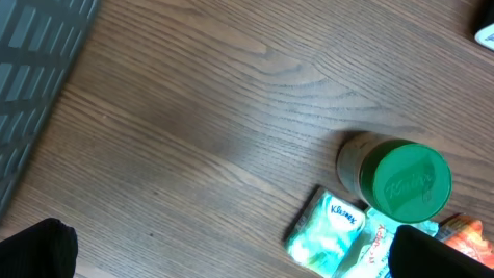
The width across the jar near [392, 171] works out to 6 cm.
From where the picture was taken, the jar near [392, 171] is about 27 cm away.
